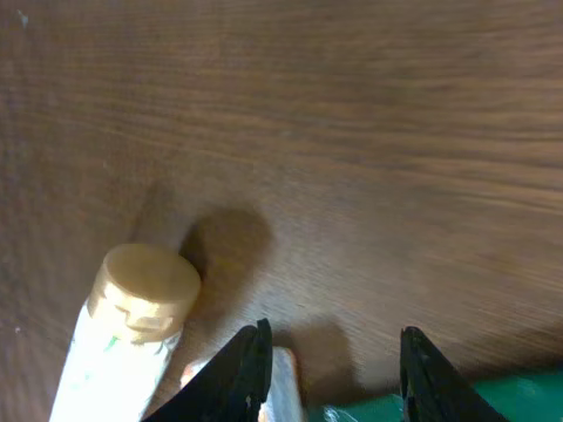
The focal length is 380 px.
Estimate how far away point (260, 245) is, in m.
0.19
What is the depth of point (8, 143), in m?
0.32
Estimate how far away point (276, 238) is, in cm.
18.2
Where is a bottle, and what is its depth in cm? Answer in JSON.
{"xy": [147, 285], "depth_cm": 17.5}
